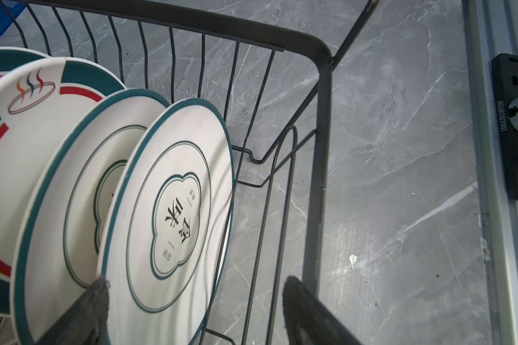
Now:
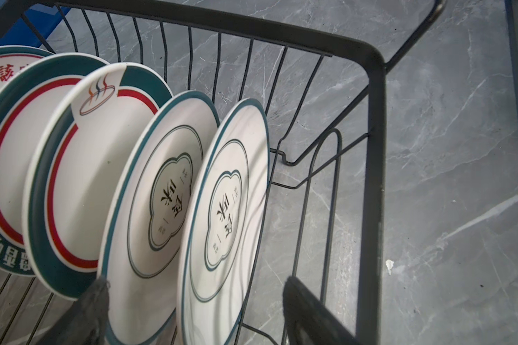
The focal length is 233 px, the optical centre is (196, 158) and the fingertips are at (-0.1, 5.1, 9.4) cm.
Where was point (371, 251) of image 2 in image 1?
[312, 247]
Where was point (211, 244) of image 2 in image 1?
[160, 251]
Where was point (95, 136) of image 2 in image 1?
[31, 137]
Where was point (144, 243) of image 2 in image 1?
[89, 252]
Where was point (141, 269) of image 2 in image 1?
[84, 278]
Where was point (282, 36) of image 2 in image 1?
[233, 30]
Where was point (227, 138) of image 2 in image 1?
[172, 139]
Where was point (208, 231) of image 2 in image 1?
[154, 239]
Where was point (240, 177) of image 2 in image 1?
[197, 179]
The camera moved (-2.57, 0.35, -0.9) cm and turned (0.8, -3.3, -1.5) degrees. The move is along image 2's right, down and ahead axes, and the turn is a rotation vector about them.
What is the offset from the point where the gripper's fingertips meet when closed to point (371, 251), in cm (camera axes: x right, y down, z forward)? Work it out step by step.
In image 1: (312, 247)
Lens distortion: small
With the camera's turn undone = (312, 247) rotated by (-0.8, 3.3, 1.5) degrees = (327, 257)
Shift in x = 327 - 371 = -44 px
Pixels from centre = 327 - 196 = 131 px
Depth = (focal length * move right - pixels from centre * move ahead) / shift = (233 * (-2.57) - 131 * (-0.9)) / (-44) = (-598.81 - (-117.9)) / (-44) = -480.91 / (-44) = 10.9 cm
Right of the camera: about 8.2 cm
Down from the camera: about 4.1 cm
From the fingertips = (right, down, depth) - fingertips = (8.2, 4.1, 10.9) - (-0.1, 5.1, 9.4) = (8.3, -1.0, 1.5) cm
Would closing now pinch that exact spot? no
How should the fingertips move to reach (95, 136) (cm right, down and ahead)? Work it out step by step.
In image 1: (31, 137)
Lens distortion: small
With the camera's turn undone = (31, 137) rotated by (-0.8, 3.3, 1.5) degrees = (51, 137)
Shift in x = 51 - 95 = -44 px
Pixels from centre = 51 - 196 = -145 px
Depth = (focal length * move right - pixels from centre * move ahead) / shift = (233 * (-2.57) - (-145) * (-0.9)) / (-44) = (-598.81 - 130.5) / (-44) = -729.31 / (-44) = 16.6 cm
Right of the camera = (x - centre x) * depth / focal length = (95 - 196) * 16.6 / 233 = -7.2 cm
Down from the camera = (y - centre y) * depth / focal length = (136 - 158) * 16.6 / 233 = -1.6 cm
From the fingertips = (right, down, depth) - fingertips = (-7.2, -1.6, 16.6) - (-0.1, 5.1, 9.4) = (-7.1, -6.7, 7.2) cm
Would closing now pinch that exact spot? no
